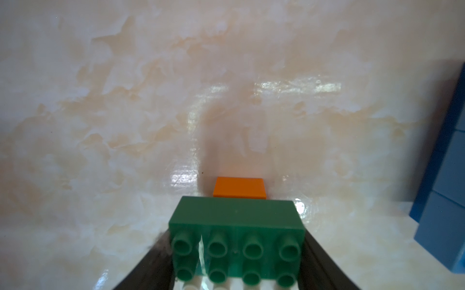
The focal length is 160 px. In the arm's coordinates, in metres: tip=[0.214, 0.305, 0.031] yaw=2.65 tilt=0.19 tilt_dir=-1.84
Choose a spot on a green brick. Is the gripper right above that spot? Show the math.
Green brick: at (236, 226)
Going straight down, the gripper lands at: (233, 234)
Gap right in the image ≈ 0.002 m
Gap up in the image ≈ 0.025 m
Image right, in the arm's axes = (cos(yaw), sin(yaw)) = (cos(2.65), sin(2.65)) = (-0.882, 0.472)
Image up, in the arm's axes = (-sin(yaw), cos(yaw)) = (-0.472, -0.882)
Move = gap right × image right + gap up × image up = 0.002 × (-0.882, 0.472) + 0.025 × (-0.472, -0.882) = (-0.014, -0.021) m
New position = tip + move = (0.214, 0.305) + (-0.014, -0.021) = (0.200, 0.284) m
Distance to move = √((-0.014)² + (-0.021)²) = 0.025 m
Lined up (within 0.02 m)? 0.025 ≥ 0.02, so no
